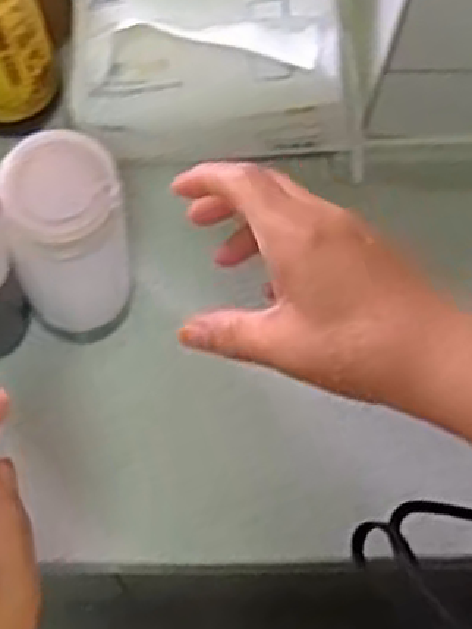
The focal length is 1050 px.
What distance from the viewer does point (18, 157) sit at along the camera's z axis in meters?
0.479

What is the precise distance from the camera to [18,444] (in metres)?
0.606

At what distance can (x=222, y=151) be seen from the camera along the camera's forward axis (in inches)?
24.74

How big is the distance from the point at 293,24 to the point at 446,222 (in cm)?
17.7

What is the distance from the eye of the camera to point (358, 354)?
41.5cm

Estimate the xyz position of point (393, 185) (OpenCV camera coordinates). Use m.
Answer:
(0.102, -0.084, 0.676)

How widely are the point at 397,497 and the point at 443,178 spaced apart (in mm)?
204

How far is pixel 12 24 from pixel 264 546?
1.072ft

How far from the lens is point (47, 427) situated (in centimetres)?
61.2

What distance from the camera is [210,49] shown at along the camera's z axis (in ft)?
1.881

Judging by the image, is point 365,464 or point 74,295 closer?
point 74,295

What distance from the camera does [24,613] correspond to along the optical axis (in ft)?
1.174

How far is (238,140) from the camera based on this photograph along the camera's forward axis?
24.35 inches

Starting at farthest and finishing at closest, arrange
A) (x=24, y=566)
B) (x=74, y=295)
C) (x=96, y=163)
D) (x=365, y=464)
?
(x=365, y=464) → (x=74, y=295) → (x=96, y=163) → (x=24, y=566)

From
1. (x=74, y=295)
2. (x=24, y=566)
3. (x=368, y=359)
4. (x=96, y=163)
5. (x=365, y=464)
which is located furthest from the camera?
(x=365, y=464)

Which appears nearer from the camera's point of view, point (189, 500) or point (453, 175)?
point (189, 500)

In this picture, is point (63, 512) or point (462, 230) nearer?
point (63, 512)

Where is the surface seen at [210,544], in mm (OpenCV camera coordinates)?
(-15, 128, 603)

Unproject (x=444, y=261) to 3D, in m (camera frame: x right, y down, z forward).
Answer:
(0.135, -0.035, 0.683)

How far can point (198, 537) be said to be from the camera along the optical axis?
1.983 feet

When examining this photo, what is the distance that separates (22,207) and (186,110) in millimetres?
163

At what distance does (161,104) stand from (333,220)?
0.687 ft
